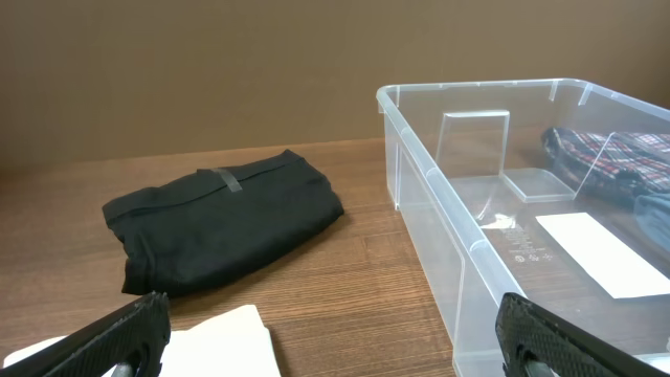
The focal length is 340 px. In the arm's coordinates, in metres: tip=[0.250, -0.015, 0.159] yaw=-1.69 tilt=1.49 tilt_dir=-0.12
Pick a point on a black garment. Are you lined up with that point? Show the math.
Black garment: pixel (201, 230)
Going straight down, the gripper lands: below the image
Gap right in the image ≈ -0.139 m
Gap up in the image ≈ 0.209 m
Image right, in the arm's axes = (cos(yaw), sin(yaw)) = (cos(-1.69), sin(-1.69)) = (-0.119, -0.993)
Image up, in the arm's axes = (-sin(yaw), cos(yaw)) = (0.993, -0.119)
Move = gap right * image right + gap up * image up = -0.139 * (-0.119, -0.993) + 0.209 * (0.993, -0.119) = (0.224, 0.113) m
Target = tip + move = (0.250, -0.015) + (0.224, 0.113) = (0.474, 0.098) m
Length of the move = sqrt(0.224^2 + 0.113^2) = 0.251 m
Lined up (within 0.02 m)? 0.251 >= 0.02, so no
